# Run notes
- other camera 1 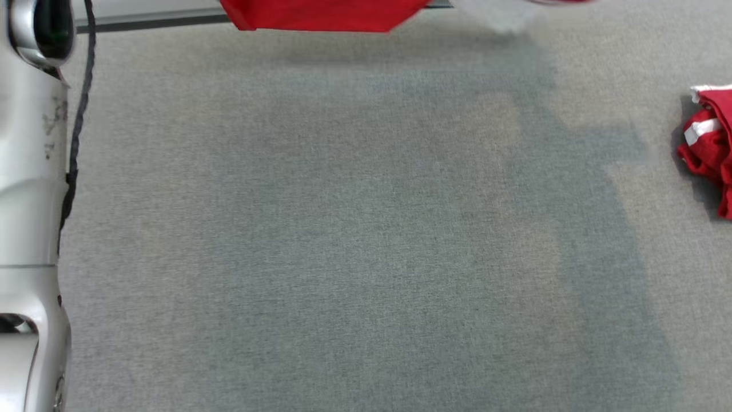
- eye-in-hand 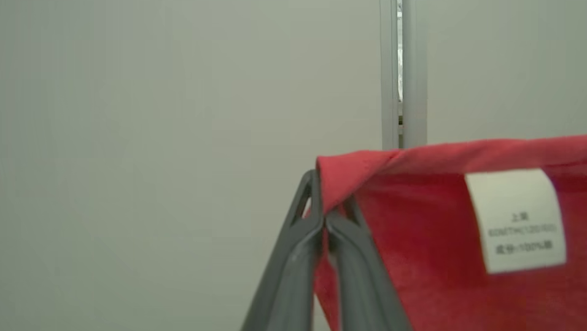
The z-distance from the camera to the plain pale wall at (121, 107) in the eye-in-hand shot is 43.3 centimeters.
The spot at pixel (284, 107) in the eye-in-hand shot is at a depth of 45.7 centimeters.
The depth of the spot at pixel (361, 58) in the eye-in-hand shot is 45.8 centimeters.
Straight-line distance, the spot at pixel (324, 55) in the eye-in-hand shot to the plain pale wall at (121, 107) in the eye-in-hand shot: 29.4 centimeters.
